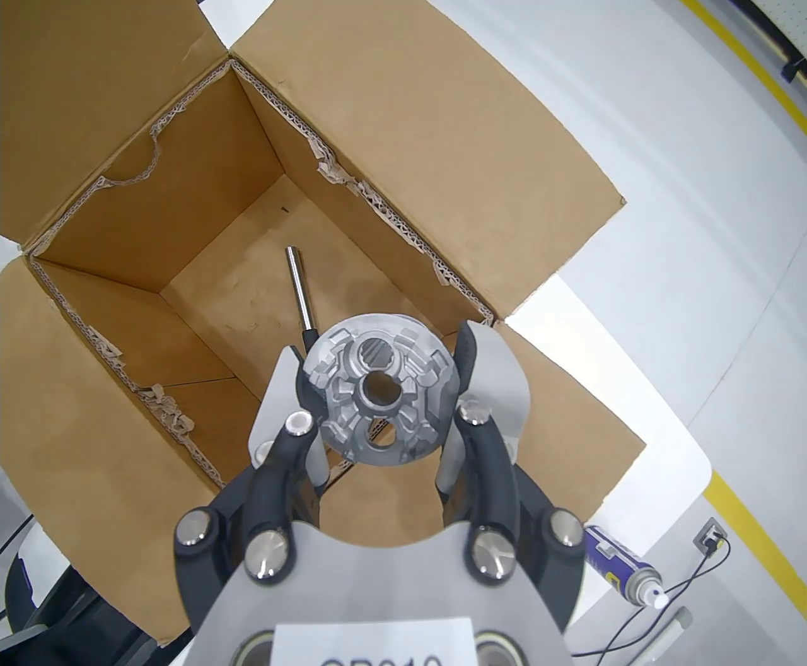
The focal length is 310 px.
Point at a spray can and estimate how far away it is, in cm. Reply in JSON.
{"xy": [621, 567], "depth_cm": 30.6}
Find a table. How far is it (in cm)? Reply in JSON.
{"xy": [651, 395], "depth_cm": 38.3}
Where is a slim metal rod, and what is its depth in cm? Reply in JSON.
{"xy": [298, 287], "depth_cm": 35.5}
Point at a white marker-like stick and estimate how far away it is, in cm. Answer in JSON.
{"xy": [671, 634], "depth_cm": 90.8}
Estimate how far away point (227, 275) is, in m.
0.366
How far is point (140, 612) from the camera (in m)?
0.201
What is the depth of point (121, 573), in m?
0.200
